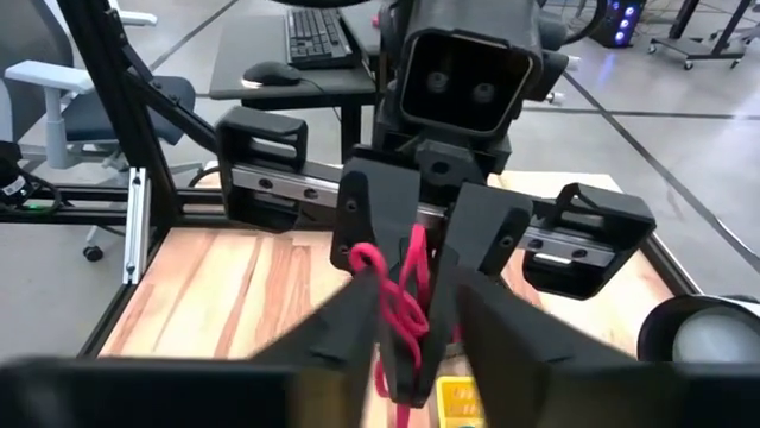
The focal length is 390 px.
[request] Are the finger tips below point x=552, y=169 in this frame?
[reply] yes
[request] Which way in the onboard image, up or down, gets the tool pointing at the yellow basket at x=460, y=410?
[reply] down
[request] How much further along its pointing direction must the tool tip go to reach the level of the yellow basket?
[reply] about 19.1 centimetres
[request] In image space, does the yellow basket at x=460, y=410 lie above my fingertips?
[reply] no
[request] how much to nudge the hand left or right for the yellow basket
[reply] right by 6.7 centimetres
